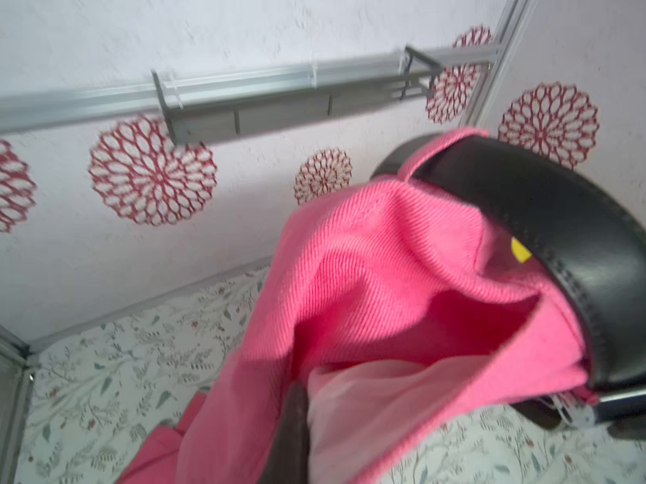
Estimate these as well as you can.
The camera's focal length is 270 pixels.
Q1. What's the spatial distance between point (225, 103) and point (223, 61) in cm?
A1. 6.9

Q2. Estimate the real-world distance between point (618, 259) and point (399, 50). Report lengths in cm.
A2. 58.9

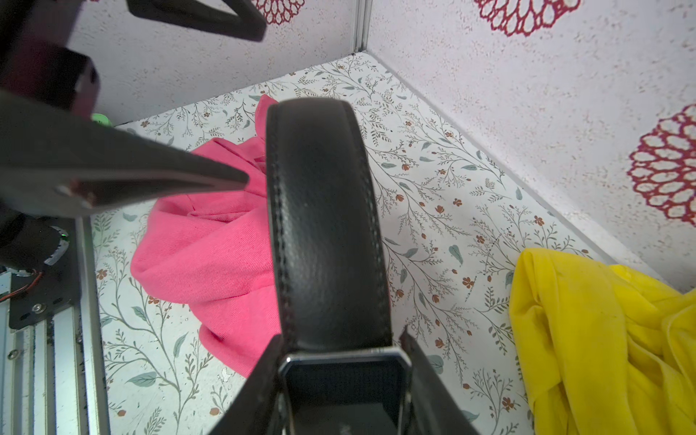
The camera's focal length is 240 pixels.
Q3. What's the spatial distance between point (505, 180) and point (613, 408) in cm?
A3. 35.2

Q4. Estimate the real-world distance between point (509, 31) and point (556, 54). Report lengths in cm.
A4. 9.0

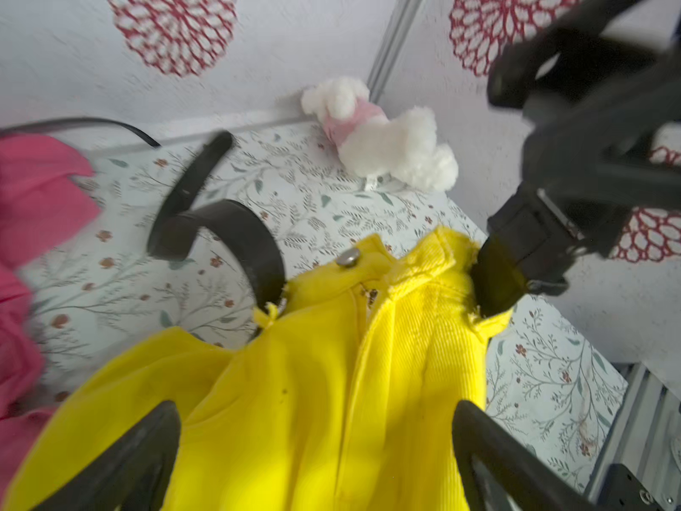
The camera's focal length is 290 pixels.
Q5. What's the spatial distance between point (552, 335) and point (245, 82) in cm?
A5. 66.5

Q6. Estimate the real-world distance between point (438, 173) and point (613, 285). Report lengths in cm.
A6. 36.5

